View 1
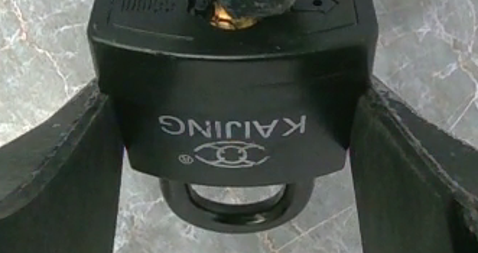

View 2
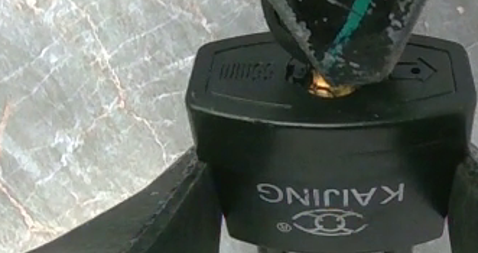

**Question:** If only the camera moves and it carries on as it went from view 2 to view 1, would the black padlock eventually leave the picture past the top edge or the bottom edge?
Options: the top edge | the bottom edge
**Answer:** the top edge

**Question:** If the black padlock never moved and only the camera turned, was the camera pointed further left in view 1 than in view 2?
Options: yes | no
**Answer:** no

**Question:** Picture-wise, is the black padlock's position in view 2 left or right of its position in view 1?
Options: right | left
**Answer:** right

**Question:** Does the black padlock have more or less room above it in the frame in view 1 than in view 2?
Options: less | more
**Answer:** less

